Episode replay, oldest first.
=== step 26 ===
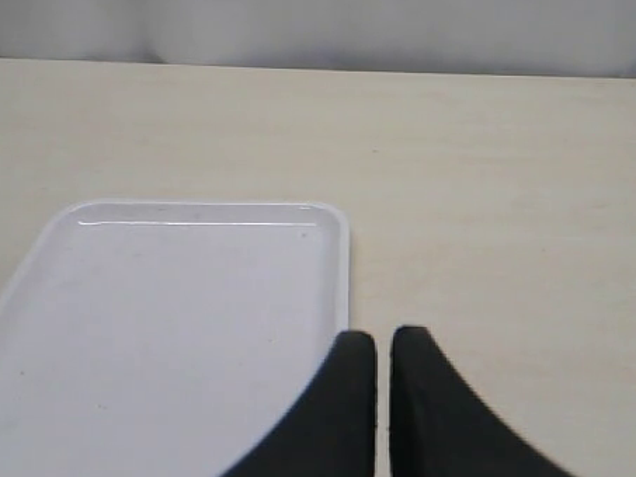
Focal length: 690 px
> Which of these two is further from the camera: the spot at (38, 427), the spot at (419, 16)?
The spot at (419, 16) is farther.
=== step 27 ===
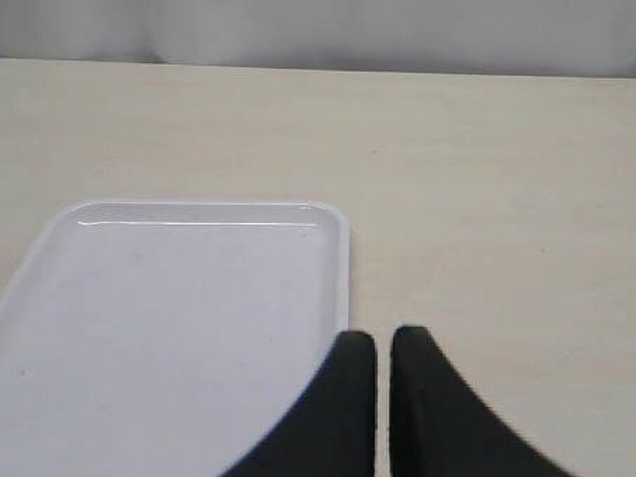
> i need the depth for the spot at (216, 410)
The camera is 35.7cm from the spot at (216, 410).
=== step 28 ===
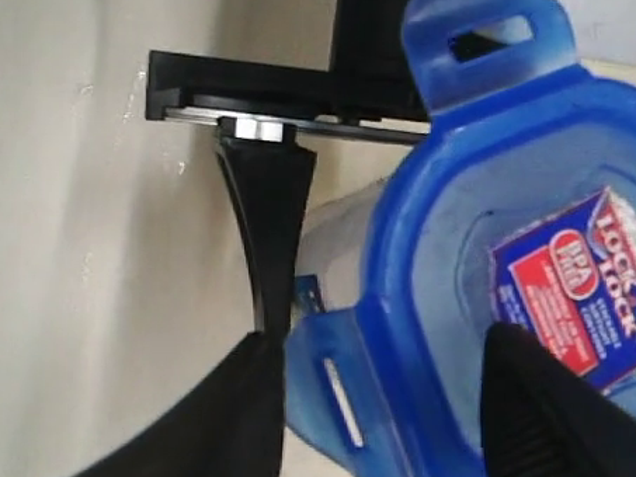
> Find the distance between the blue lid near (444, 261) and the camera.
12.6cm from the camera.
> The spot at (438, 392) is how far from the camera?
Close to 12.4cm.
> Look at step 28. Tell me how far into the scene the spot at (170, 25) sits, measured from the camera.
The camera is 29.3cm from the spot at (170, 25).
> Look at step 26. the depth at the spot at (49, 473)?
Roughly 33.1cm.
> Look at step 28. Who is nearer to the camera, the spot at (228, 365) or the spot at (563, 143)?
Closer: the spot at (228, 365)
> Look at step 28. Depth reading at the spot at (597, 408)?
8.6cm, roughly.
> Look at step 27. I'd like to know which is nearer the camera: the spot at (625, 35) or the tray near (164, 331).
Going with the tray near (164, 331).
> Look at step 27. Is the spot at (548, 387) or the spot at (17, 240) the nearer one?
The spot at (548, 387) is the nearer one.
